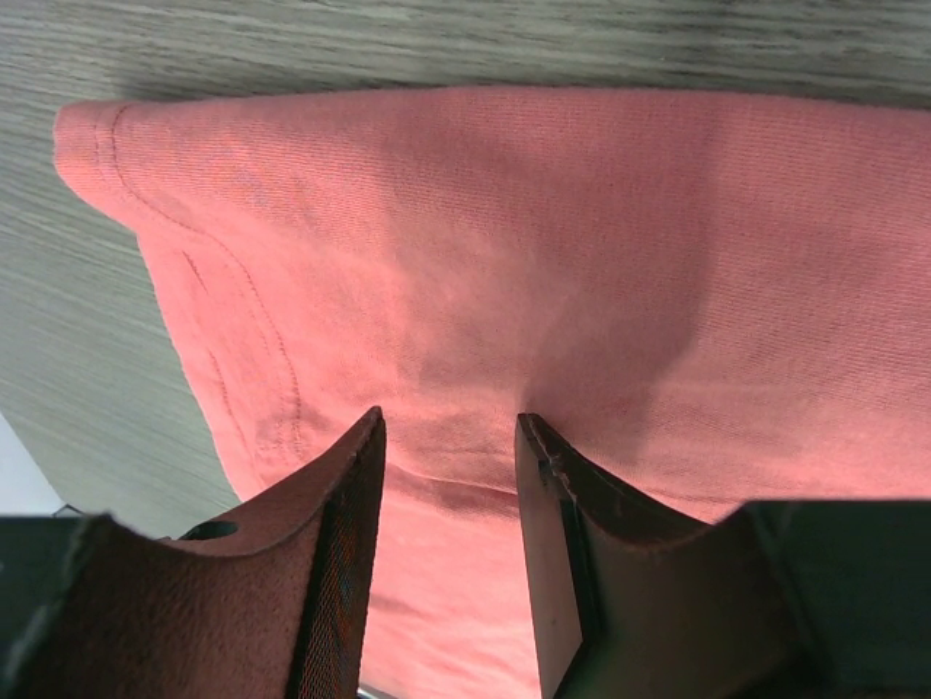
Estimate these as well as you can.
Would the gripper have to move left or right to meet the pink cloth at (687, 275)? Right.
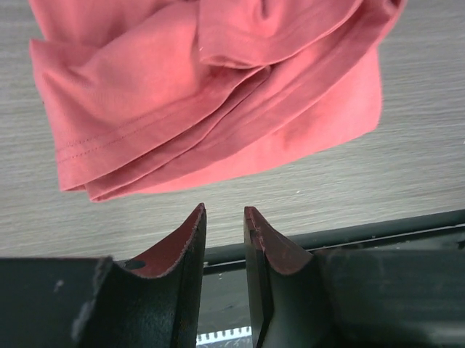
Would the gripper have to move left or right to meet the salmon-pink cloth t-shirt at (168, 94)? Left.
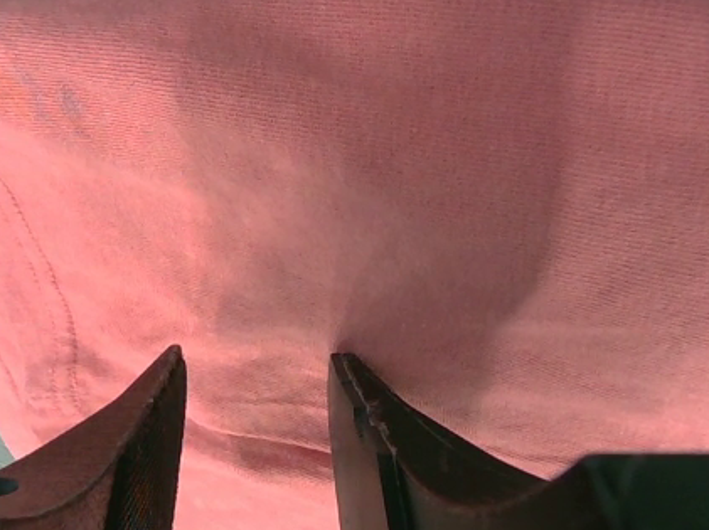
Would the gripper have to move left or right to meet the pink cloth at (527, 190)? Right.
